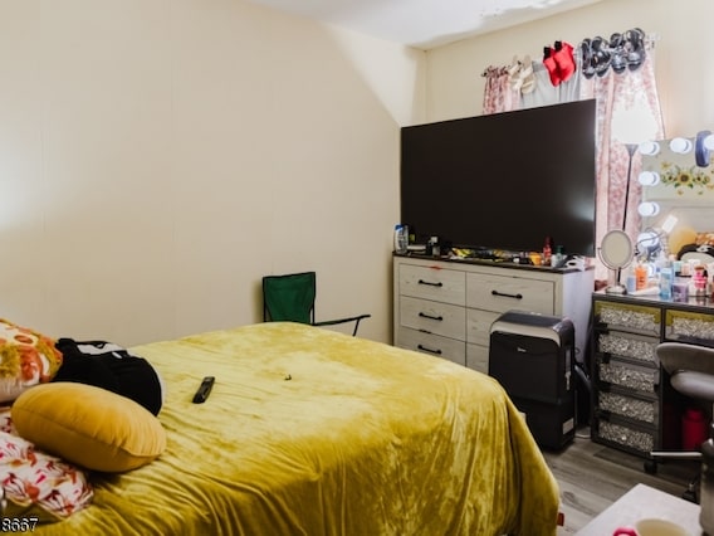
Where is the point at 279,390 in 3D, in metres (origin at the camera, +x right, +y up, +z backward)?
(-0.27, -0.43, -2.02)

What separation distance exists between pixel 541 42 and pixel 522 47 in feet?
0.48

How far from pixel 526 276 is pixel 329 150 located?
164 cm

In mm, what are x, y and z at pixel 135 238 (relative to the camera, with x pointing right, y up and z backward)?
(-1233, 164, -3187)

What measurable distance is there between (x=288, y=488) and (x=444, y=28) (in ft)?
11.8

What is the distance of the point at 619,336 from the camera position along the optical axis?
9.80 ft

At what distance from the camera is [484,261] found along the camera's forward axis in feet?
12.4

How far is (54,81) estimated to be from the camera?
2862 mm

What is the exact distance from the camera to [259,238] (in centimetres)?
372

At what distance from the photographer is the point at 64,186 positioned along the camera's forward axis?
115 inches

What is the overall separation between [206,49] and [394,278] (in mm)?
2119

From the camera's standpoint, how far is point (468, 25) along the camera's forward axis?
404 cm

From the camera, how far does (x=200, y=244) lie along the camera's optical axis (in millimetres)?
3448

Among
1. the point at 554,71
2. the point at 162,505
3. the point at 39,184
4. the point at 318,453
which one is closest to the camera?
the point at 162,505

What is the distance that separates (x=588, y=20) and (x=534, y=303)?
1.86m

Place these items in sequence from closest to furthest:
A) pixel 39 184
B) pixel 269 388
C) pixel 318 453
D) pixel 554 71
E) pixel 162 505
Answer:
pixel 162 505
pixel 318 453
pixel 269 388
pixel 39 184
pixel 554 71

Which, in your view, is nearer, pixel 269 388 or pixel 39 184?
pixel 269 388

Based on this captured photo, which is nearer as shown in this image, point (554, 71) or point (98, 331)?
point (98, 331)

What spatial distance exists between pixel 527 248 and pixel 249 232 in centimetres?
184

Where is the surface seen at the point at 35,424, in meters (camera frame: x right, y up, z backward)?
(-0.75, -0.37, -1.35)

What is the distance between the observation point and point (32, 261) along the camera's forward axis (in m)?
2.84

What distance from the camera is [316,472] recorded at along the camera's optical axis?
153 cm

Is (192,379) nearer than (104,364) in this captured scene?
No
